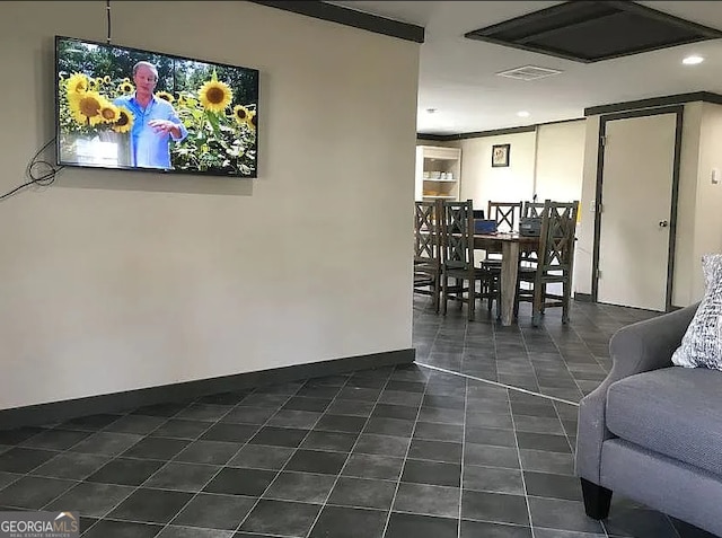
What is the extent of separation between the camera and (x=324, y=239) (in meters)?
3.49

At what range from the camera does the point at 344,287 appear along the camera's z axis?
142 inches

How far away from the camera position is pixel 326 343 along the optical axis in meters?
3.56

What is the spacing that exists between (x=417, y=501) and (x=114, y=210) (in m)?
1.85

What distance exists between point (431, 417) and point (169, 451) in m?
1.21

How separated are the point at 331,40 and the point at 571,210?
10.3ft

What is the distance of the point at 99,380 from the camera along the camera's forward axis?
2.81m

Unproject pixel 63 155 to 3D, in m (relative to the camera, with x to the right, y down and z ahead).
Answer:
(-1.25, -0.48, 2.51)

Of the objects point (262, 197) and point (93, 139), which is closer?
point (93, 139)

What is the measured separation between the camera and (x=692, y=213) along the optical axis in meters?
5.75

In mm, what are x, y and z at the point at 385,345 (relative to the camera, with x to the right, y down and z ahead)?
(154, 488, 3814)

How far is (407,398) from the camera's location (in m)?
3.18

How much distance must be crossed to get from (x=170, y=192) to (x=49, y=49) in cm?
78

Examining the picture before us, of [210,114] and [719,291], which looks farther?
[210,114]

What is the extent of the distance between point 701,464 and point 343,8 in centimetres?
269

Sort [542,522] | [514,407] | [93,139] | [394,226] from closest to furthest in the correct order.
1. [542,522]
2. [93,139]
3. [514,407]
4. [394,226]

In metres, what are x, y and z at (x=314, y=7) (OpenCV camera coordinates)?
(-0.08, -0.47, 1.07)

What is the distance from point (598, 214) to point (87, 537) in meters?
6.10

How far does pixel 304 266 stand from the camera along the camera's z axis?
3.43 m

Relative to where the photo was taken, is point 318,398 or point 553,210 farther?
point 553,210

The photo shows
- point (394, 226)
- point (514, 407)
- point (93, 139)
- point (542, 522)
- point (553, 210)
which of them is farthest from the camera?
point (553, 210)

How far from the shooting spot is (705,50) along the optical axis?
13.5 ft

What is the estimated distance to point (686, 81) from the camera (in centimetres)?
525
